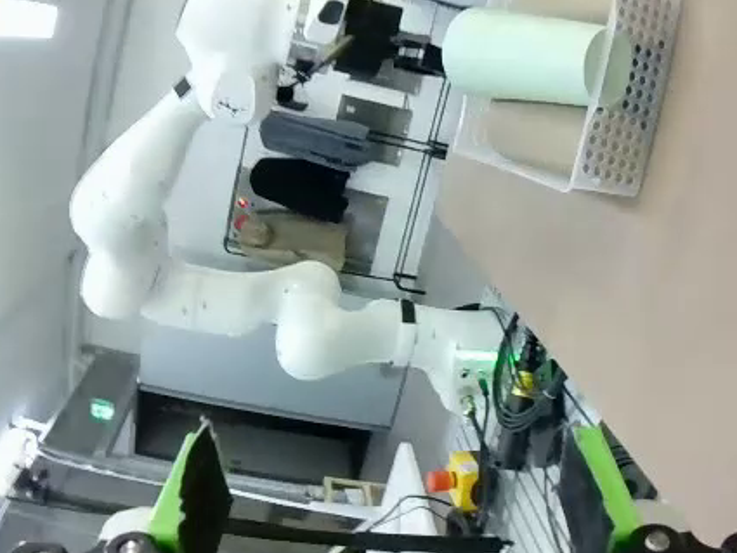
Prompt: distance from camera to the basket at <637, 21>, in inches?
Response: Estimated at 17.5 inches.

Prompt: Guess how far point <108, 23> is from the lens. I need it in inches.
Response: Depth: 136.8 inches.

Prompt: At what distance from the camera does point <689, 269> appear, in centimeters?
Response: Somewhere near 41.3 centimeters.

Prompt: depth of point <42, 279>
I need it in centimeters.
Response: Close to 336.1 centimeters.

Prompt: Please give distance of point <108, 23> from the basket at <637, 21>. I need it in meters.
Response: 3.798 meters

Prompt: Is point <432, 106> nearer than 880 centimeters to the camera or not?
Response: Yes

